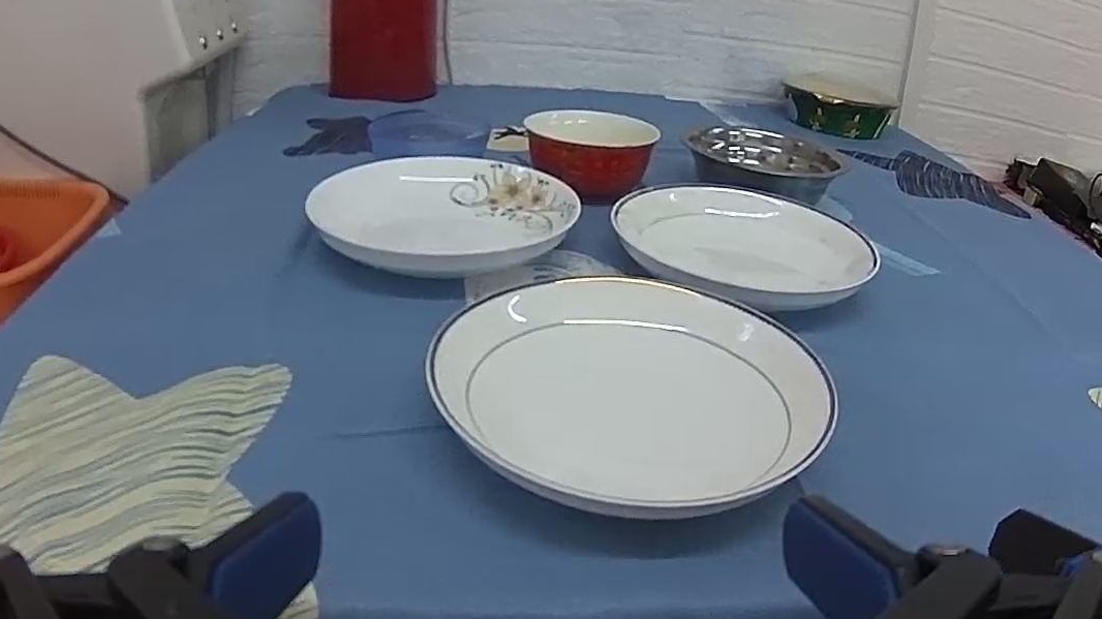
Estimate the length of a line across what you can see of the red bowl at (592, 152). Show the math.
Actual span ≈ 9.5 cm
Edge pixels: (527, 149), (651, 161)
Span in pixels = √((651 − 527)² + (161 − 149)²) = 125 px
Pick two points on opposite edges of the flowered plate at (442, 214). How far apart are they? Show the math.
Actual span ≈ 17.4 cm
Edge pixels: (304, 204), (570, 229)
Span in pixels = √((570 − 304)² + (229 − 204)²) = 267 px
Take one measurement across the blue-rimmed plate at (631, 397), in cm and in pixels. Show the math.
Actual span ≈ 17.4 cm
Edge pixels: (426, 375), (836, 421)
Span in pixels = √((836 − 426)² + (421 − 375)²) = 413 px
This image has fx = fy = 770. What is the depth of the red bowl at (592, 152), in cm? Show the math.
Depth = focal length × actual span / span in pixels = 770 × 9.5 / 125 = 58.5 cm
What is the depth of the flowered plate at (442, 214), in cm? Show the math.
Depth = focal length × actual span / span in pixels = 770 × 17.4 / 267 = 50.2 cm
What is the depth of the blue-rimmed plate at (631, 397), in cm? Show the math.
Depth = focal length × actual span / span in pixels = 770 × 17.4 / 413 = 32.4 cm
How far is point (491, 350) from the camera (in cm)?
37.1
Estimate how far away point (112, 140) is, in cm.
76.4
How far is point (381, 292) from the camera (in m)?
0.439
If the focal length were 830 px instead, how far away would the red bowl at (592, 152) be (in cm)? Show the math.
Depth = focal length × actual span / span in pixels = 830 × 9.5 / 125 = 63.1 cm
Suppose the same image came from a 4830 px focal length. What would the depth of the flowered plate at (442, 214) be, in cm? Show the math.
Depth = focal length × actual span / span in pixels = 4830 × 17.4 / 267 = 314.8 cm
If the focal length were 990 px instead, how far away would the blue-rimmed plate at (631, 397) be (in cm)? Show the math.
Depth = focal length × actual span / span in pixels = 990 × 17.4 / 413 = 41.7 cm
